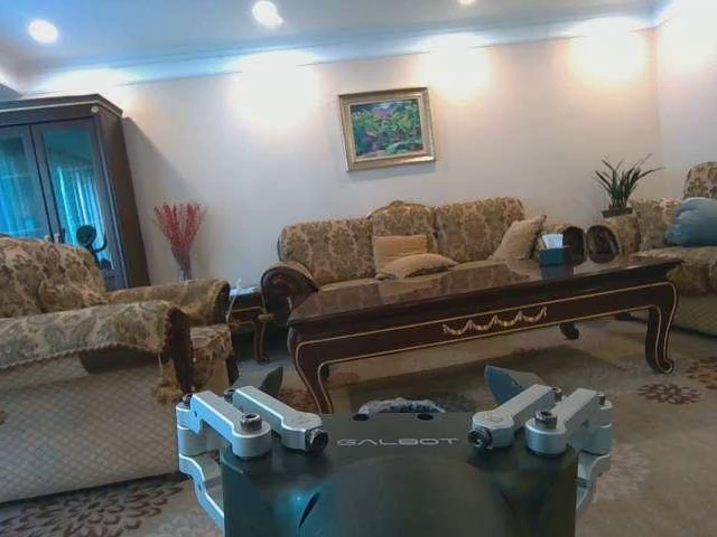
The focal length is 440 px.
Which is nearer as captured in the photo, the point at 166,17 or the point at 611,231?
the point at 611,231

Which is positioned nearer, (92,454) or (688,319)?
(92,454)

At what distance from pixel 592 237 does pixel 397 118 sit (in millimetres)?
1891

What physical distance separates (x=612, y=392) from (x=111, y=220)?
133.86 inches

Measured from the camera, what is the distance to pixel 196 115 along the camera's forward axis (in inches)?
145.84

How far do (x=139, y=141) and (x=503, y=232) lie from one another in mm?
3137

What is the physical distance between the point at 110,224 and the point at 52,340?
2218 millimetres

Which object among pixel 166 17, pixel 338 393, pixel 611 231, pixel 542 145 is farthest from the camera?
pixel 542 145

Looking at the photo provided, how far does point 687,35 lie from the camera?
3759 millimetres

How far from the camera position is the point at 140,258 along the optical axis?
142.13 inches

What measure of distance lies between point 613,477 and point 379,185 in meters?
3.052

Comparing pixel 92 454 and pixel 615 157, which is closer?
pixel 92 454

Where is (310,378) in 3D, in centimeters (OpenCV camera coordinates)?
(-20.0, 41.9, 177.2)

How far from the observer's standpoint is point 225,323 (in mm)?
2281

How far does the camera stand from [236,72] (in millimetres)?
3716

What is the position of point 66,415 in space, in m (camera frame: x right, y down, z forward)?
(-1.023, 0.491, 1.520)

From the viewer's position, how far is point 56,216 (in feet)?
10.766

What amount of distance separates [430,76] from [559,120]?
4.136 feet

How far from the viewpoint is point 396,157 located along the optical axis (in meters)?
3.900

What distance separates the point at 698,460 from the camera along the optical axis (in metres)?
1.303

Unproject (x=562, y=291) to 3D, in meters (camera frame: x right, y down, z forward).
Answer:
(0.858, 0.072, 1.867)

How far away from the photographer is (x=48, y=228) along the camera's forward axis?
326.9cm

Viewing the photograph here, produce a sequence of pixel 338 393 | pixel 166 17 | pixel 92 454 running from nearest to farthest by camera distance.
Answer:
pixel 92 454
pixel 338 393
pixel 166 17
